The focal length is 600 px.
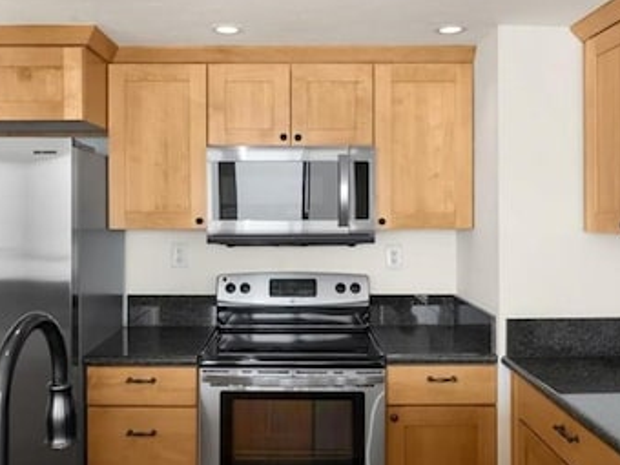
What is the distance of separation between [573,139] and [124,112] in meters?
2.03

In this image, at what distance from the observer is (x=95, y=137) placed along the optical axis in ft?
9.81

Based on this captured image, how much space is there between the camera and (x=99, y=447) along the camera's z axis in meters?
2.53

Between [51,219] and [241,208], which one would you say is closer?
[51,219]

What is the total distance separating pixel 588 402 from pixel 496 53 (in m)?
1.44

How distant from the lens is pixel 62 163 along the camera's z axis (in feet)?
7.81

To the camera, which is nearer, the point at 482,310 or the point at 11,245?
the point at 11,245

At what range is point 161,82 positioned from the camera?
2.87 metres

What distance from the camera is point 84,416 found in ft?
8.26

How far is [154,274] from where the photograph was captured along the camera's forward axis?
320cm

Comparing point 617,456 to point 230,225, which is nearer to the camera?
point 617,456

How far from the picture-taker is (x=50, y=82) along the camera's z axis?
256cm

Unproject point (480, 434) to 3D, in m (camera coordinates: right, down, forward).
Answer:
(0.71, 0.85, 2.58)

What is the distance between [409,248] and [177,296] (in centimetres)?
125

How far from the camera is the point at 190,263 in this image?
3.20 metres

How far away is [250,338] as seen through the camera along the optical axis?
9.49 ft

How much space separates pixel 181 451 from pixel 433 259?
1577 millimetres

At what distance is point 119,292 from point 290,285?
889 millimetres

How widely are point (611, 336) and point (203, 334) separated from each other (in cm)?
187

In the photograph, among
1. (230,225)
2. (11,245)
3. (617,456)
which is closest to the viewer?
(617,456)

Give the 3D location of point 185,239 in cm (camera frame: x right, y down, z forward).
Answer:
(-67, 4, 319)

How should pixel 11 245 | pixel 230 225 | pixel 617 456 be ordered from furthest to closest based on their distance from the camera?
pixel 230 225 → pixel 11 245 → pixel 617 456

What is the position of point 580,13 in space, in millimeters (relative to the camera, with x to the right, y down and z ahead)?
(1060, -860, 2382)
